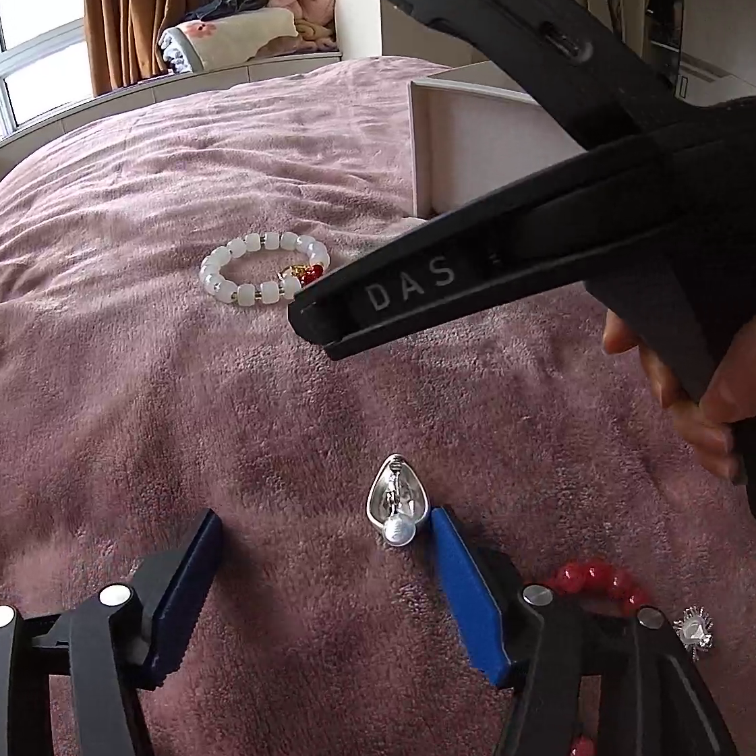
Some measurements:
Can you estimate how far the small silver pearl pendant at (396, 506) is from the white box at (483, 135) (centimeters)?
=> 20.6 cm
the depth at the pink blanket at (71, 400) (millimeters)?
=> 149 mm
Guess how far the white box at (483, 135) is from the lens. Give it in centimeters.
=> 18.3 cm
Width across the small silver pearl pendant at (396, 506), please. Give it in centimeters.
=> 2.0 cm
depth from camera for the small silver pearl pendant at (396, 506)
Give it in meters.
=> 0.120 m
